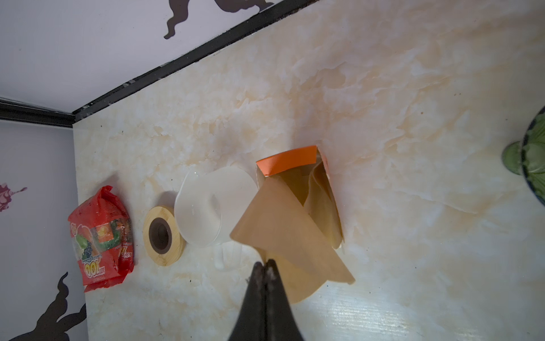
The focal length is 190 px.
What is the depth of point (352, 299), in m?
0.237
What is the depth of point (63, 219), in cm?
53.1
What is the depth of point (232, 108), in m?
0.311
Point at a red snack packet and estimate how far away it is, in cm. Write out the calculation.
Position in the image: (101, 232)
Endpoints: (92, 197), (114, 284)
Apparent size = √((114 − 92)² + (284 − 197)²) = 90 px
Physical size ≈ 17.2 cm
Depth = focal length × physical size / apparent size = 190 × 17.2 / 90 = 36.3 cm
